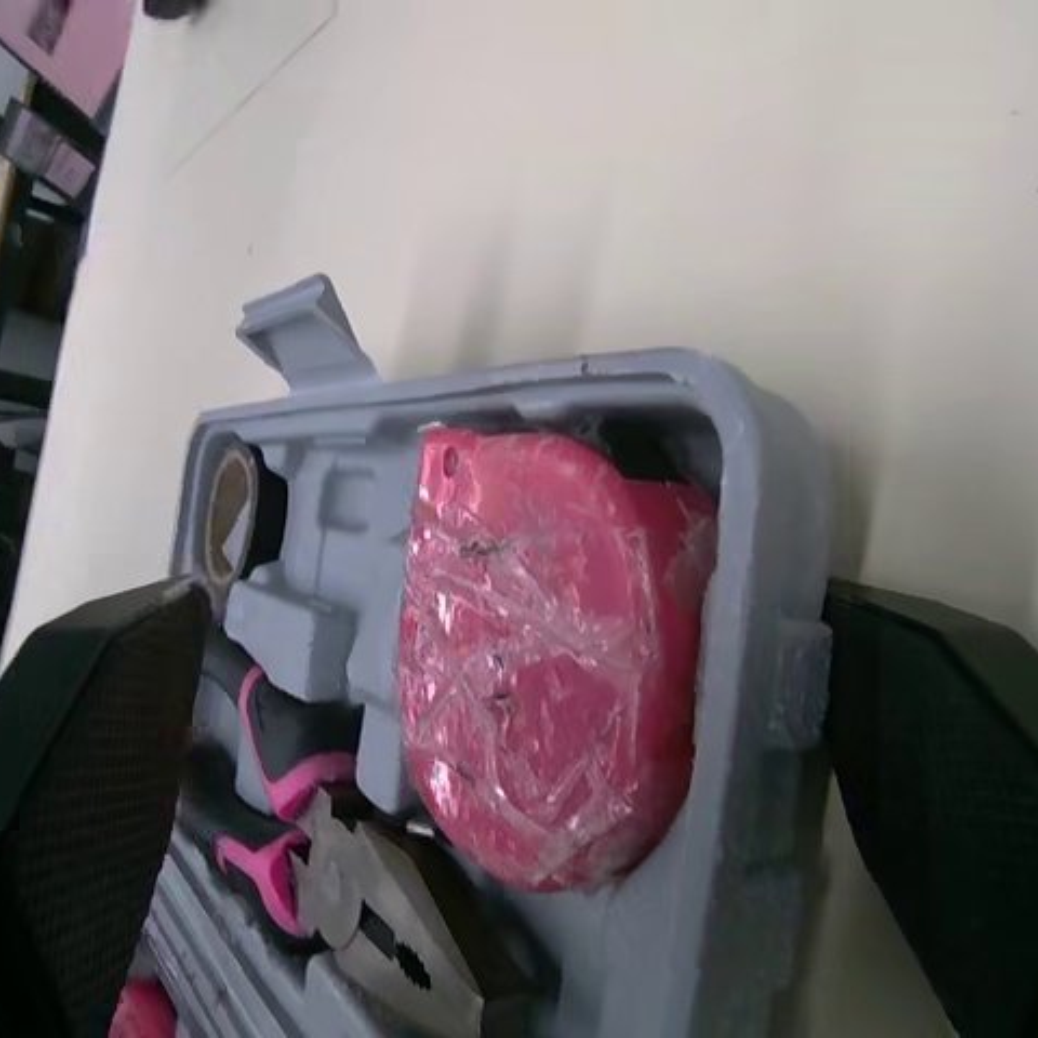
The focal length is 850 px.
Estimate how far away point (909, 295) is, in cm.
10.2
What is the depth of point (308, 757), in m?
0.17
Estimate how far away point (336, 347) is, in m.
0.18
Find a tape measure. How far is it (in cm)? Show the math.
Location: (543, 647)
Endpoints: (525, 890), (573, 436)
Span in the image = √((573 - 525)² + (890 - 436)²) = 457 px
Real span ≈ 5.6 cm
Depth = focal length · real span / span in the image = 850 · 5.6 / 457 = 10.4 cm
